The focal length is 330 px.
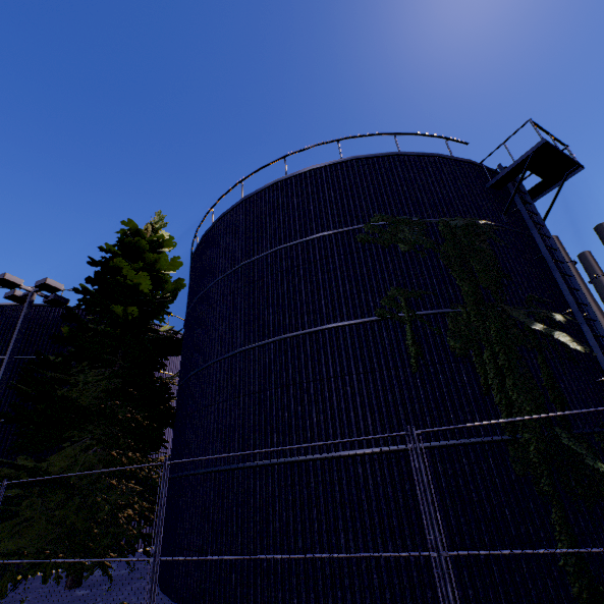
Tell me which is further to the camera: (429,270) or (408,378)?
(429,270)

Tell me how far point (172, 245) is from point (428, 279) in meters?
14.6

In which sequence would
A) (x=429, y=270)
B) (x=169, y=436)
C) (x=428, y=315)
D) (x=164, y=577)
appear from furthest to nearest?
(x=169, y=436) > (x=164, y=577) > (x=429, y=270) > (x=428, y=315)

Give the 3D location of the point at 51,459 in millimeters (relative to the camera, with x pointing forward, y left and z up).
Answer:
(12018, 9013, -5678)

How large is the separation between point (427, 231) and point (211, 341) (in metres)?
7.74

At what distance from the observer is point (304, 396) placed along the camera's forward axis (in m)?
8.22

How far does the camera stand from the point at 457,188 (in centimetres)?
1078

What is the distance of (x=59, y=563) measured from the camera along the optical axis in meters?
10.1

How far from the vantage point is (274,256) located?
1057 cm

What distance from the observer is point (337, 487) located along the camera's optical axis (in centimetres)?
710

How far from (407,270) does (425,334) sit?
1935 millimetres

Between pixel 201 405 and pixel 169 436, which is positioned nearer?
pixel 201 405

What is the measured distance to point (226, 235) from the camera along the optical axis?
1262 centimetres

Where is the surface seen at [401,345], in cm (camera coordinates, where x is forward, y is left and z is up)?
(808, -250, -108)

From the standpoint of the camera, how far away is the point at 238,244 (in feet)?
38.8

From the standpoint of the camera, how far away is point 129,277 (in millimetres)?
14650

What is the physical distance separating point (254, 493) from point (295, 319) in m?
4.42

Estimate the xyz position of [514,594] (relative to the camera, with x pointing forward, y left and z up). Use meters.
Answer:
(5.82, -3.82, -5.23)

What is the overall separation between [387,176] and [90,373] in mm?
13778

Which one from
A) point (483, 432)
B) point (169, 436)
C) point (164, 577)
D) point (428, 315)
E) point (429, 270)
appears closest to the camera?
point (483, 432)

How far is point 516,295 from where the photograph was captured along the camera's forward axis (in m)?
9.01

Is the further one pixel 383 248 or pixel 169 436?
pixel 169 436

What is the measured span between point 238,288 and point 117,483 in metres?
8.12
